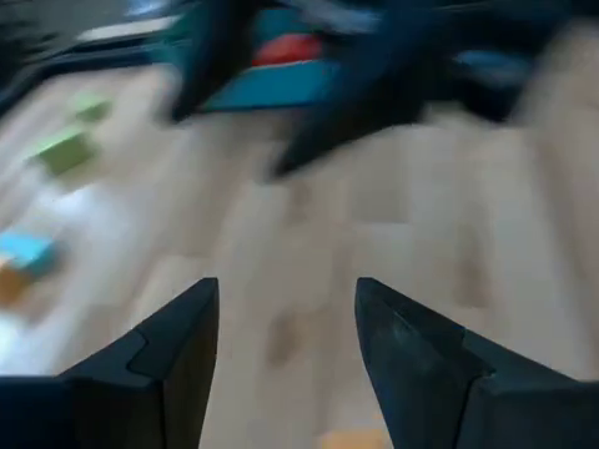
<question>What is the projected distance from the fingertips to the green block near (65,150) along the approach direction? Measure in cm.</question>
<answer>Around 33.3 cm to go.</answer>
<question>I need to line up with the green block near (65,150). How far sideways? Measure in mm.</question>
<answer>212 mm left.</answer>
